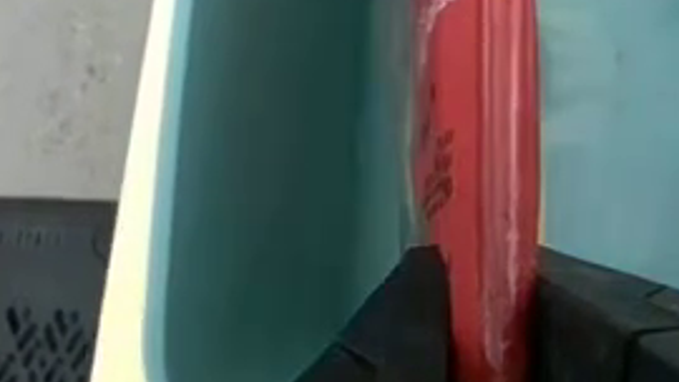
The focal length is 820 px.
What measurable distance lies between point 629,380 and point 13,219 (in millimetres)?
467

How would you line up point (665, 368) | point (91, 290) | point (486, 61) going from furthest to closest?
1. point (91, 290)
2. point (486, 61)
3. point (665, 368)

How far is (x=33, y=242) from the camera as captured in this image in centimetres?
47.4

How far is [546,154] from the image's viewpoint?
19.3cm

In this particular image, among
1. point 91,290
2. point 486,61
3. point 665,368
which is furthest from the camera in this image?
point 91,290

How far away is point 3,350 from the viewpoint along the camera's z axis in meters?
0.46

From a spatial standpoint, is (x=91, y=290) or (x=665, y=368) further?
(x=91, y=290)

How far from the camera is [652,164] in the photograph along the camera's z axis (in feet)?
0.61

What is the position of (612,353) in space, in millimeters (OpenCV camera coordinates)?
(22, 13, 64)

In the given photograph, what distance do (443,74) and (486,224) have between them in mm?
20

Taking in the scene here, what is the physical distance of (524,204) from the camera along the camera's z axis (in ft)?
0.30

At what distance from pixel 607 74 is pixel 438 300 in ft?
0.41

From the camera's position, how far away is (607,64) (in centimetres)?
19.4

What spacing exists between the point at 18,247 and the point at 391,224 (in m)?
0.35

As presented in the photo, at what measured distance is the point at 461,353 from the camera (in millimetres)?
87

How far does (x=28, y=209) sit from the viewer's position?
0.48 meters

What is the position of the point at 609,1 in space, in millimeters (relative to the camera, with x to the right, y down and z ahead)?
(68, -48, 198)

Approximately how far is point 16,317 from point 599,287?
43.8 cm

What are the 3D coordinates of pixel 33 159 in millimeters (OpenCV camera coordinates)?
(-394, -43, 1080)

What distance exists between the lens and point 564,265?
9.4cm
